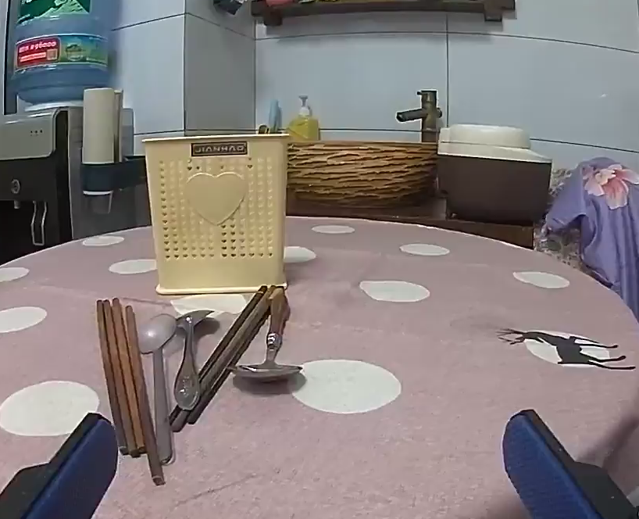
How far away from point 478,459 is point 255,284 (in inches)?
12.02

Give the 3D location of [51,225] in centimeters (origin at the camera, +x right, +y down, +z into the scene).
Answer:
(-59.3, -8.0, 94.6)

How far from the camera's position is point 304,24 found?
4.405ft

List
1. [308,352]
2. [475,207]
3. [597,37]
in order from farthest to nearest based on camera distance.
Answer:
[597,37] > [475,207] > [308,352]

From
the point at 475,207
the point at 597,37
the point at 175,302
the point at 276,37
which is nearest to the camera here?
the point at 175,302

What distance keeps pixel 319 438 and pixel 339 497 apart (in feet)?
0.15

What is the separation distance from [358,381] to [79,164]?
906 millimetres

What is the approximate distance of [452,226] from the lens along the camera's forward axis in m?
0.90

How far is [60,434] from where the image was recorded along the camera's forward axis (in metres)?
0.22

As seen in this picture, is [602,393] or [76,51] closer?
[602,393]

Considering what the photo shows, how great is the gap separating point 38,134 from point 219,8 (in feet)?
1.96

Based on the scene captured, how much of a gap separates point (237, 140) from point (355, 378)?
0.25m

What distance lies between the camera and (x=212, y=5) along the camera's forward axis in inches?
44.66

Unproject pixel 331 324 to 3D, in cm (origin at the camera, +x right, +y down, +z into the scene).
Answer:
(1.0, 5.3, 38.7)

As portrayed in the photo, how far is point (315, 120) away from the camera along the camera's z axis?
1.37 m

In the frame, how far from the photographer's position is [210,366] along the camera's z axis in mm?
306

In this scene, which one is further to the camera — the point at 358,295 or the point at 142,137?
the point at 142,137

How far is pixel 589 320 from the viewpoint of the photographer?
0.39 m

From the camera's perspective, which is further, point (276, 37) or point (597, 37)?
point (276, 37)

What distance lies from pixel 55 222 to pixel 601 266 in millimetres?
1102

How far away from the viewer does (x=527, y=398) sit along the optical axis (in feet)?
0.88

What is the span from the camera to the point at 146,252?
0.64m

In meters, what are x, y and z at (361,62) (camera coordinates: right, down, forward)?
(0.123, -0.577, 1.322)
